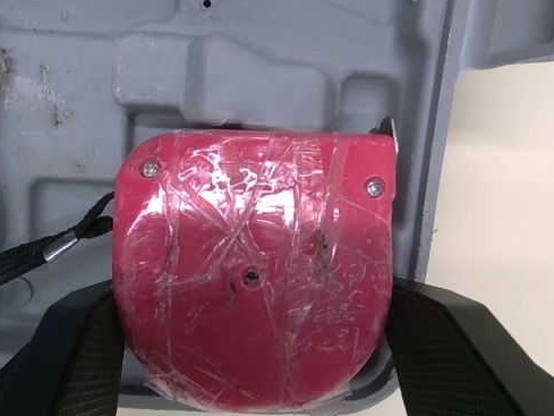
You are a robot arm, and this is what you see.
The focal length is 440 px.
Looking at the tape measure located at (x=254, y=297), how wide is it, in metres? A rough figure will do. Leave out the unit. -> 0.06
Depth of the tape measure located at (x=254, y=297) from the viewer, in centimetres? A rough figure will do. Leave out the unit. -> 9
